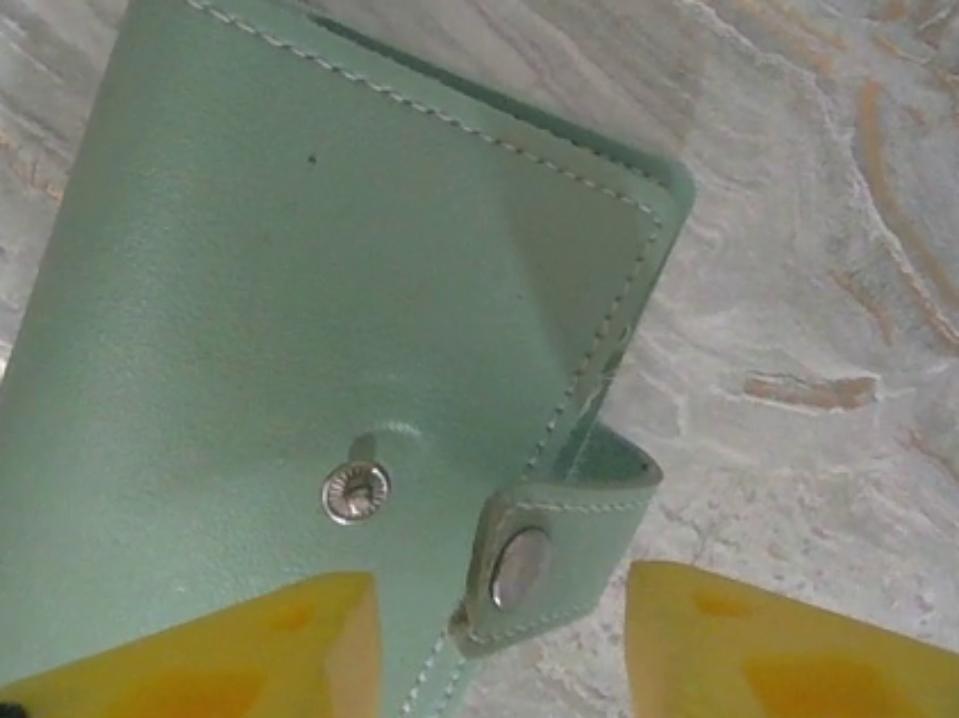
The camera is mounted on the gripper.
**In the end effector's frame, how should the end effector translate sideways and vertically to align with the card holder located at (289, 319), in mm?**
Left 25 mm / up 22 mm

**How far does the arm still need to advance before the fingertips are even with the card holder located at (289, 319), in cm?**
2.4 cm

